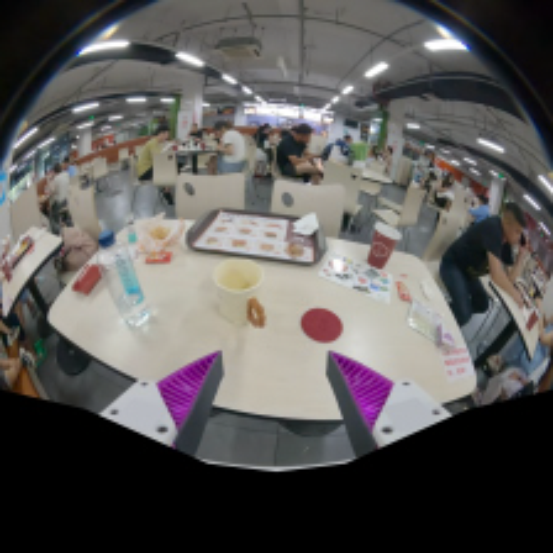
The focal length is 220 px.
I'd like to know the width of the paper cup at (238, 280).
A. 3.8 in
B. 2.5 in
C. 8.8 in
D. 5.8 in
B.
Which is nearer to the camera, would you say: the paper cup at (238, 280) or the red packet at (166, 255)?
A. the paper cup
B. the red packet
A.
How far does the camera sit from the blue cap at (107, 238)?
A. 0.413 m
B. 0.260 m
B.
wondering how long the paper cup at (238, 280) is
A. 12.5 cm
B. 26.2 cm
A.
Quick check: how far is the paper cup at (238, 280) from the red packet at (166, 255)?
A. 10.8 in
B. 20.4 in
A.
